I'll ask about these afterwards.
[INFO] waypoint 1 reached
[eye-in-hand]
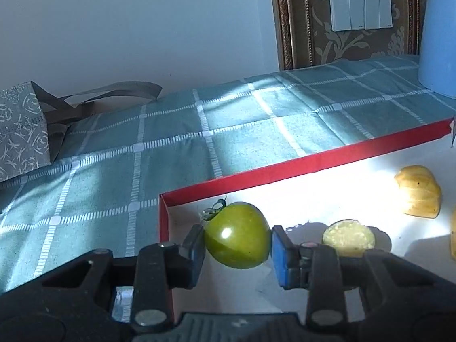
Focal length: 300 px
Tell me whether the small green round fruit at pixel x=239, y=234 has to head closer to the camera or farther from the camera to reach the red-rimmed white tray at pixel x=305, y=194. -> farther
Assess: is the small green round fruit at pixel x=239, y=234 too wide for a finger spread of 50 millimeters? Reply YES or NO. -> NO
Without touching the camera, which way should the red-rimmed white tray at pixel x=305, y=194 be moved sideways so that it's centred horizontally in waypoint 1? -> left
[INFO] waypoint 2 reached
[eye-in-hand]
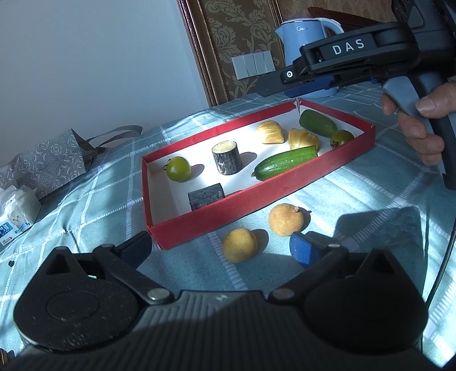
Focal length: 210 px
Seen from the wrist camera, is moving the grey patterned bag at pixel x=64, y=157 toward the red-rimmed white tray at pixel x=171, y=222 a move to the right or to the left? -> right
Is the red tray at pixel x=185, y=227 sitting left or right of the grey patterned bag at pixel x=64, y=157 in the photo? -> right
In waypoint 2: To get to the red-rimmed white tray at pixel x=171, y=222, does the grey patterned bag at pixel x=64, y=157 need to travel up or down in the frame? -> down
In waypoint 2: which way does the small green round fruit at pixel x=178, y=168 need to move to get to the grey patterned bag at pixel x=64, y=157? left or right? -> left
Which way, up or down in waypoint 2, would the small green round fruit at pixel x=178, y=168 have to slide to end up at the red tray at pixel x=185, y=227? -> down
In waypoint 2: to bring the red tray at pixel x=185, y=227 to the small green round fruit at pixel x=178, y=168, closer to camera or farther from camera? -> farther
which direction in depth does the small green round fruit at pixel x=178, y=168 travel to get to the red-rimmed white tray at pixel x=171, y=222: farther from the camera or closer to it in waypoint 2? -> closer
